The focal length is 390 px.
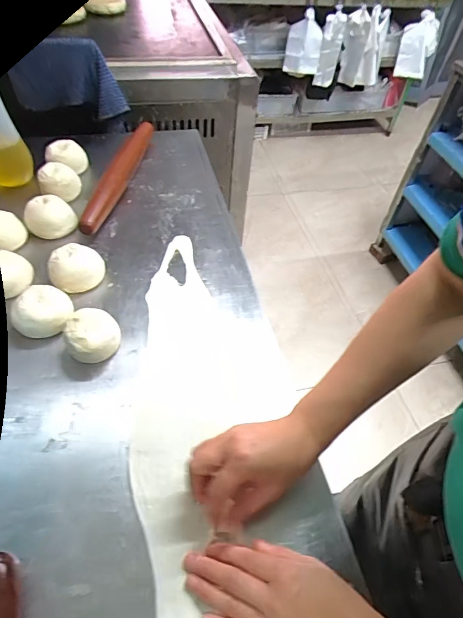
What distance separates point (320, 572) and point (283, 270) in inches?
62.58

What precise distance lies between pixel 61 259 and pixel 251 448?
387mm

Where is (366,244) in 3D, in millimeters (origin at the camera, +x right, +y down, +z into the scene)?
(694, -332, 2011)

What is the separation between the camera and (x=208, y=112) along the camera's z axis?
1.003 metres

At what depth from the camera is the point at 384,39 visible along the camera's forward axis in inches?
86.61

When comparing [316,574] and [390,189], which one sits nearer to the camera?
[316,574]

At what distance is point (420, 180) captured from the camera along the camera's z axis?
1664 mm

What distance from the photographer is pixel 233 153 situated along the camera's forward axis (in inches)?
43.86

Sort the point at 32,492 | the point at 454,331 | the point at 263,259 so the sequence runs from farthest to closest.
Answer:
the point at 263,259
the point at 32,492
the point at 454,331

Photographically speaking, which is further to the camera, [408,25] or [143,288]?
[408,25]

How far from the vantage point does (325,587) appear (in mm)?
327

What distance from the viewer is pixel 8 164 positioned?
729 mm

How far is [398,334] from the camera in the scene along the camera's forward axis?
36.6 centimetres

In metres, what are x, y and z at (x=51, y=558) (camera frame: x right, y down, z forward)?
(-0.169, 0.234, 0.366)

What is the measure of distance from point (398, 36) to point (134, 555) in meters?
2.828

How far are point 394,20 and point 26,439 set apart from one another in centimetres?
269.8

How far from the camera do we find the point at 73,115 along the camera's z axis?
89.5 centimetres

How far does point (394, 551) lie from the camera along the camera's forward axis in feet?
1.426

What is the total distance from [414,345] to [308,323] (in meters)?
1.277

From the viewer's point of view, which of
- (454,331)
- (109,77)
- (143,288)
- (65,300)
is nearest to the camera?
(454,331)

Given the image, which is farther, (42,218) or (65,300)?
(42,218)

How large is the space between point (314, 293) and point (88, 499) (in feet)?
4.913

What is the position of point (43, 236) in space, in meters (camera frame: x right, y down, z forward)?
(-0.309, -0.118, 0.639)
